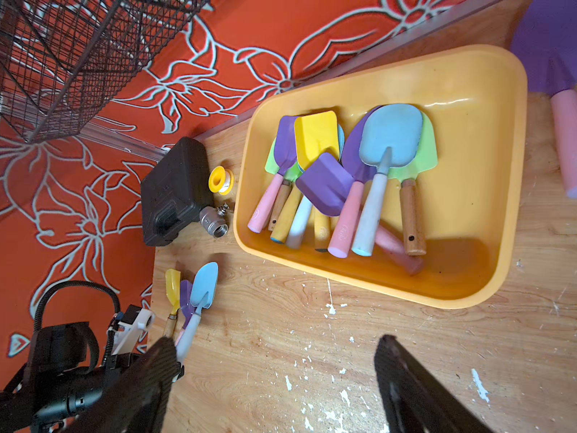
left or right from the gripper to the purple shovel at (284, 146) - right
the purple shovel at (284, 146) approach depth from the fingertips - 37.2 centimetres
